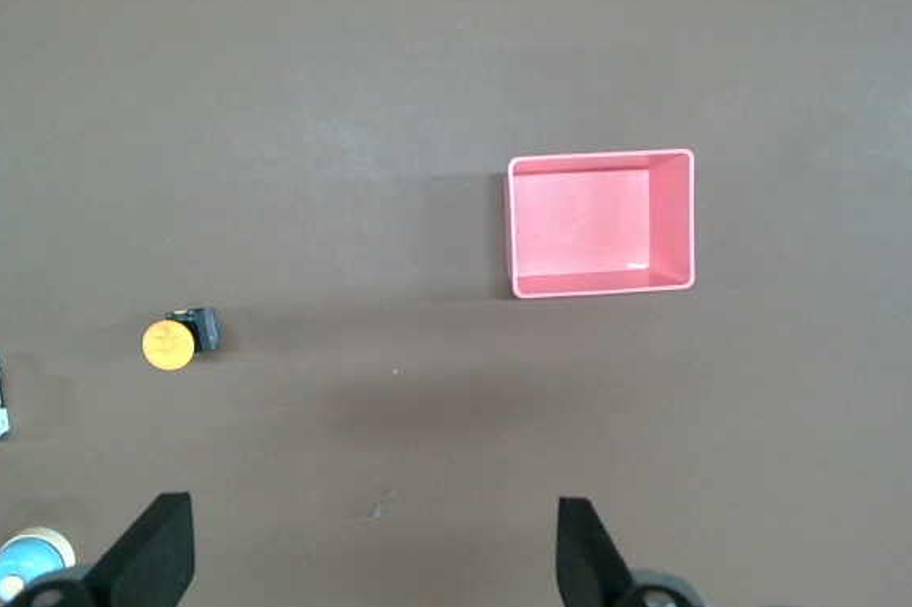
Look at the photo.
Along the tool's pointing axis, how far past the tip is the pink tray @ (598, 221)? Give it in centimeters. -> 39.3 centimeters
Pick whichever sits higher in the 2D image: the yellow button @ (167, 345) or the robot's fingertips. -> The yellow button @ (167, 345)
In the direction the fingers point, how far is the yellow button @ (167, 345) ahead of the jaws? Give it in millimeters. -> 305 millimeters
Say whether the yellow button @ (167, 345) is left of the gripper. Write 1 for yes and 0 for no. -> 1
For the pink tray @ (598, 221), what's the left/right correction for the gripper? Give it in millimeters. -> Right 170 millimeters
